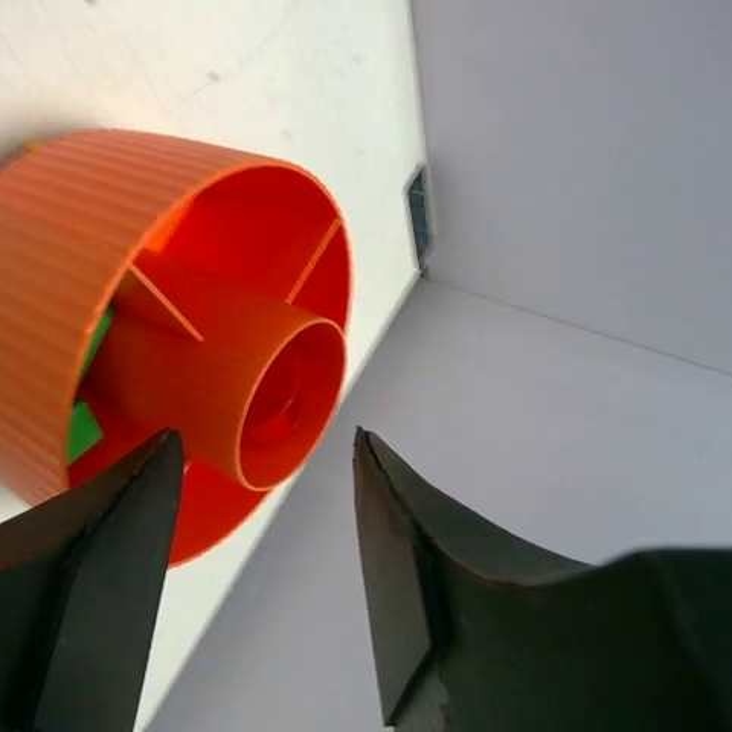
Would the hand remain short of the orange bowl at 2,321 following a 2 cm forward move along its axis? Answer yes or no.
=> Yes
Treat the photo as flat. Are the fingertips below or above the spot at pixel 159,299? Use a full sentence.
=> The fingertips appear below the spot at pixel 159,299 in the photo.
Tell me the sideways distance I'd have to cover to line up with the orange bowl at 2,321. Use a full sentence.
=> For the fingers to line up with the orange bowl at 2,321, the hand should shift 7.3 cm to the left.
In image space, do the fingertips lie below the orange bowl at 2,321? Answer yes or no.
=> Yes.
